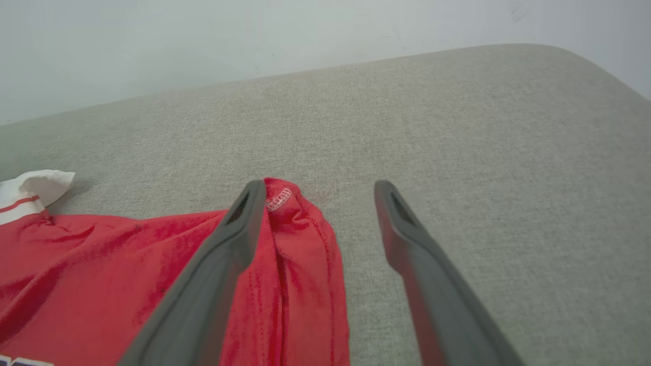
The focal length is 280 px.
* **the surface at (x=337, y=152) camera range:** 24 centimetres
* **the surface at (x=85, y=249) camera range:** 18 centimetres
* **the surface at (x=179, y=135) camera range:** 29 centimetres
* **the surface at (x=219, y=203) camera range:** 21 centimetres
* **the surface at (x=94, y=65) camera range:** 51 centimetres
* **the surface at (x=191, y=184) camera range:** 23 centimetres
